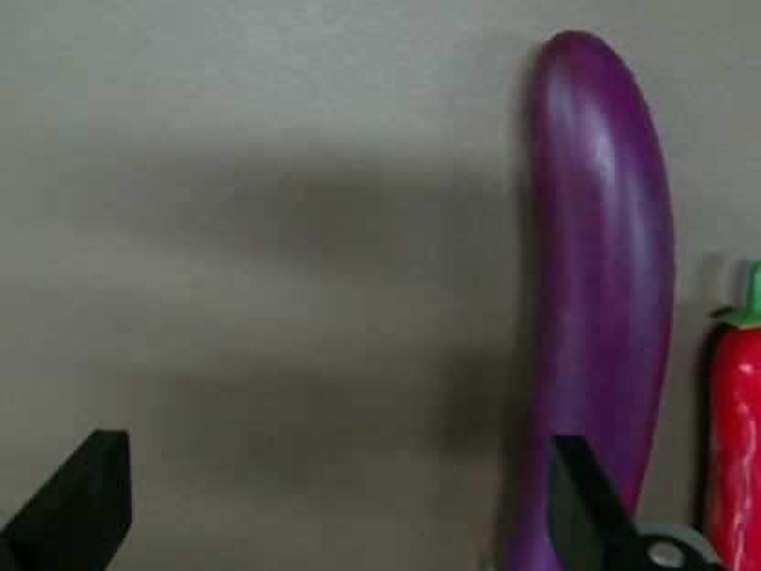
Please give the horizontal and the vertical move that line up the jaws with the eggplant seen at <595, 282>. Give it in cm. Format: JSON Positive means right and down.
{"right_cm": 7.1, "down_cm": -2.9}
How far must the end effector move forward until its tips are level with the eggplant seen at <595, 282>? Give it in cm. Format: JSON
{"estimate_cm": 4.4}
